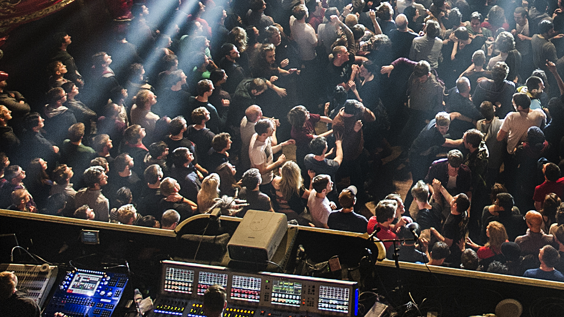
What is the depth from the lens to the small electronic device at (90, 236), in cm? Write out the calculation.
Edge pixels: (80, 237), (98, 237)
Physical size across the line of sight ~ 16.7 cm
Apparent size = 98 - 80 = 18 px
Focal length ~ 570 px
Depth = focal length * physical size / apparent size = 570 * 16.7 / 18 = 528.8 cm
